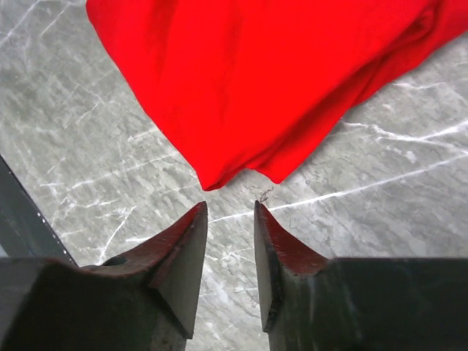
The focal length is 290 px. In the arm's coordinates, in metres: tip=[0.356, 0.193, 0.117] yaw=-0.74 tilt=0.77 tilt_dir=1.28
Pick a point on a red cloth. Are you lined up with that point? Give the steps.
Red cloth: pixel (244, 82)
Going straight down, the gripper lands at: (277, 176)
Error right in the image ≈ -0.020 m
Error up in the image ≈ 0.071 m
Image right, in the arm's axes = (cos(yaw), sin(yaw)) = (cos(-0.74), sin(-0.74)) = (0.738, -0.674)
Image up, in the arm's axes = (-sin(yaw), cos(yaw)) = (0.674, 0.738)
Move = error right × image right + error up × image up = -0.020 × (0.738, -0.674) + 0.071 × (0.674, 0.738) = (0.033, 0.066) m
Goal = tip + move = (0.356, 0.193) + (0.033, 0.066) = (0.389, 0.259) m
Distance to move = √(0.033² + 0.066²) = 0.074 m
Lined up (within 0.02 m)? 0.074 ≥ 0.02, so no
